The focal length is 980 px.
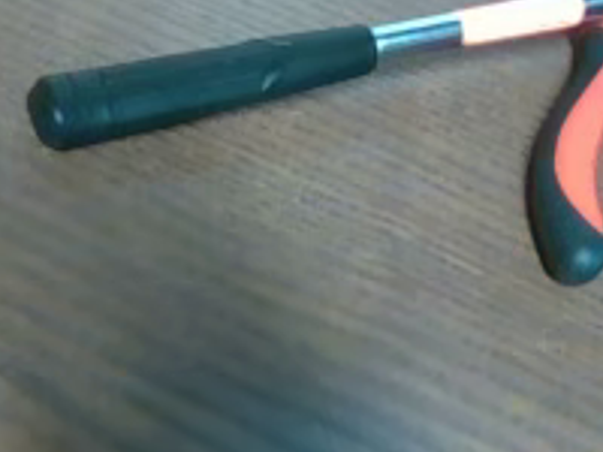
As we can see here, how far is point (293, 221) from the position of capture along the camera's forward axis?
22.5 cm

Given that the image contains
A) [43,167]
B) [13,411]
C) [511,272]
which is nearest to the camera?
[13,411]

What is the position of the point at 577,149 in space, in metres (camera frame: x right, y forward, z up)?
(0.064, 0.250, 0.017)

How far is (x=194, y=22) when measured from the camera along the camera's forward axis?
0.249 m

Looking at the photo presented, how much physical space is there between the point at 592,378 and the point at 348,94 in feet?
0.288

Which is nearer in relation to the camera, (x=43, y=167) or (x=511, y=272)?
(x=43, y=167)

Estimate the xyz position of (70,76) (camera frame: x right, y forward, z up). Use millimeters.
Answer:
(-51, 215, 33)

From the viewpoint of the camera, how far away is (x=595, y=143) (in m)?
0.253

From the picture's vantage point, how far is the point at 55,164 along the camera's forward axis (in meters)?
0.214

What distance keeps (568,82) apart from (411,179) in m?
0.057

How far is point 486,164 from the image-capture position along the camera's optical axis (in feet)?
0.829

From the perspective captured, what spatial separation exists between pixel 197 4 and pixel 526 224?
97 millimetres

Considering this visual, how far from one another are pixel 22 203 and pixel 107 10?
61 millimetres

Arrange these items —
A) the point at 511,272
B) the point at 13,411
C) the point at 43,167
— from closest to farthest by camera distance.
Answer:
the point at 13,411 → the point at 43,167 → the point at 511,272

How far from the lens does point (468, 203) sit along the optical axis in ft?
0.801

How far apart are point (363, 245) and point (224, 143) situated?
4.0 centimetres

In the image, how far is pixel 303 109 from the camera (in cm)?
24.4

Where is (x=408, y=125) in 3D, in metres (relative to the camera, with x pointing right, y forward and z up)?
(0.025, 0.252, 0.024)

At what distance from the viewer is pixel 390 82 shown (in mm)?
258

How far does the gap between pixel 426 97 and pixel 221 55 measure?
58 millimetres

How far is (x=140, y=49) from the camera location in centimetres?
23.9

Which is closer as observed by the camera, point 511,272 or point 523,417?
point 523,417
